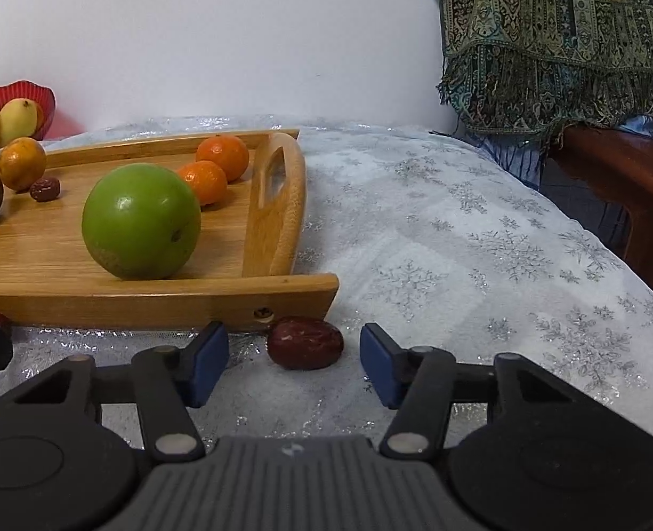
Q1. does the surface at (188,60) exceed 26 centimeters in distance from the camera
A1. Yes.

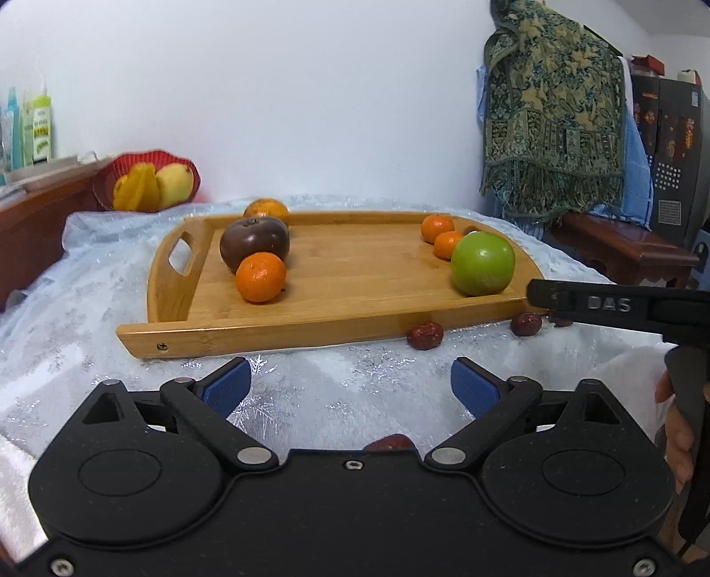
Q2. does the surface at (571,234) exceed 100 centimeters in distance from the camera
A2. No.

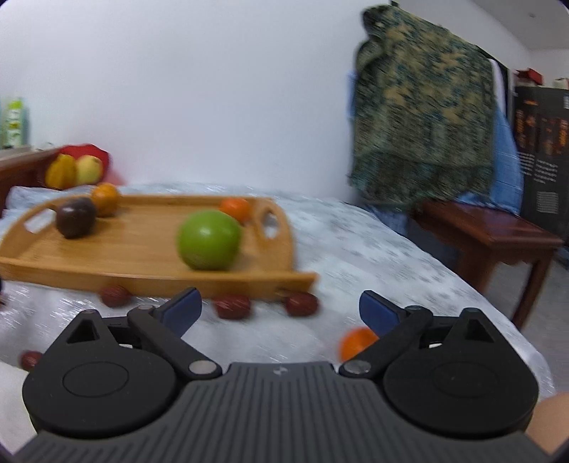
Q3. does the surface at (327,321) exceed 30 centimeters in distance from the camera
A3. No.

